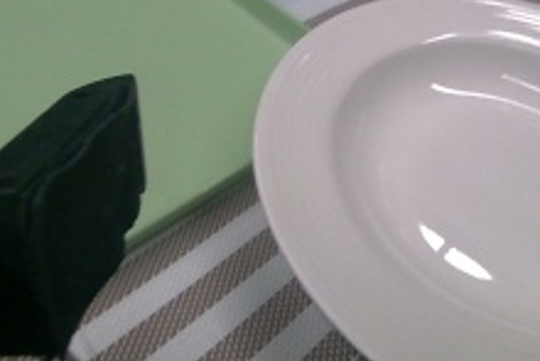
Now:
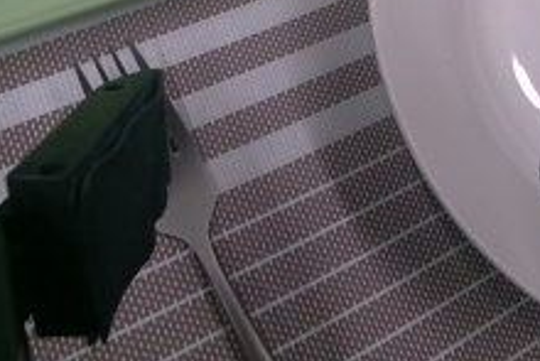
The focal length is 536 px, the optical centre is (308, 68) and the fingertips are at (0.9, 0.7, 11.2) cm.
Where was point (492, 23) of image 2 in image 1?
[389, 204]
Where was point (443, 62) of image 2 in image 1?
[352, 247]
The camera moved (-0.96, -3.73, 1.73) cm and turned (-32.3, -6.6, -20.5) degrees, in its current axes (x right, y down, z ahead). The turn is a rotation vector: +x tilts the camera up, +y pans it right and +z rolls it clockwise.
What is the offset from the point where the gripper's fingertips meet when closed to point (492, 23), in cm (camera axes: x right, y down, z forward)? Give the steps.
In image 1: (389, 204)
Lens distortion: small
Without the rotation = (389, 204) rotated by (32.3, 6.6, 20.5) degrees = (455, -68)
Shift in y = -68 − 23 = -91 px
Pixels from centre = -68 − 68 = -136 px
Depth = (focal length × move down − pixels from centre × move ahead) / shift = (536 × (-3.73) − (-136) × 1.73) / (-91) = (-1999.28 − (-235.28)) / (-91) = -1764 / (-91) = 19.4 cm
Right of the camera = (x − centre x) × depth / focal length = (492 − 308) × 19.4 / 536 = 6.7 cm
Down from the camera = (y − centre y) × depth / focal length = (23 − 68) × 19.4 / 536 = -1.6 cm
From the fingertips = (right, down, depth) − fingertips = (6.7, -1.6, 19.4) − (0.9, 0.7, 11.2) = (5.8, -2.3, 8.2) cm
Is that point where the fingertips would close? no
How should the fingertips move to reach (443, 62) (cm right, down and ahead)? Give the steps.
In image 1: (352, 247)
Lens distortion: small
Without the rotation = (352, 247) rotated by (32.3, 6.6, 20.5) degrees = (403, -42)
Shift in y = -42 − 62 = -104 px
Pixels from centre = -42 − 68 = -110 px
Depth = (focal length × move down − pixels from centre × move ahead) / shift = (536 × (-3.73) − (-110) × 1.73) / (-104) = (-1999.28 − (-190.3)) / (-104) = -1808.98 / (-104) = 17.4 cm
Right of the camera = (x − centre x) × depth / focal length = (443 − 308) × 17.4 / 536 = 4.4 cm
Down from the camera = (y − centre y) × depth / focal length = (62 − 68) × 17.4 / 536 = -0.2 cm
From the fingertips = (right, down, depth) − fingertips = (4.4, -0.2, 17.4) − (0.9, 0.7, 11.2) = (3.5, -0.9, 6.2) cm
Is that point where the fingertips would close? no
